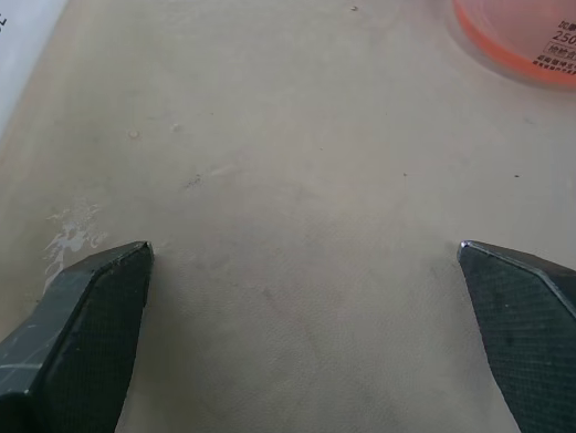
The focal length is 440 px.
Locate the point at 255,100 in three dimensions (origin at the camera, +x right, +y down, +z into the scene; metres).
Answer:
(-0.009, -0.033, 0.125)

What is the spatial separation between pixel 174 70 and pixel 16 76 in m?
0.041

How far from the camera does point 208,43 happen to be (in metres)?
0.134

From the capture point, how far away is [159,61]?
12.8cm

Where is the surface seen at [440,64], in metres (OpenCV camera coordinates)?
(0.047, -0.047, 0.138)

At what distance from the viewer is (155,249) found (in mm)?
103

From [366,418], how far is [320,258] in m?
0.036

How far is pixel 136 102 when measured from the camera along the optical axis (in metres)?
0.120

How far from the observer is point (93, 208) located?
10.6cm

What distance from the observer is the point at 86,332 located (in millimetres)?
65

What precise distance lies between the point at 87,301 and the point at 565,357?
7.3 cm

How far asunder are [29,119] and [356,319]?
9.8 cm

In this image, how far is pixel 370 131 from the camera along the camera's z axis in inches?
4.84

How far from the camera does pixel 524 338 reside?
0.078m

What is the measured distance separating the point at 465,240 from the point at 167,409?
0.250ft

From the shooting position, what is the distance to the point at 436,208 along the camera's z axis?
0.369 ft

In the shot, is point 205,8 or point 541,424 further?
point 205,8

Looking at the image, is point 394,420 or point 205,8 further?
point 205,8

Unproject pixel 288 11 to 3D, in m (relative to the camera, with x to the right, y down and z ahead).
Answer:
(0.000, -0.066, 0.143)
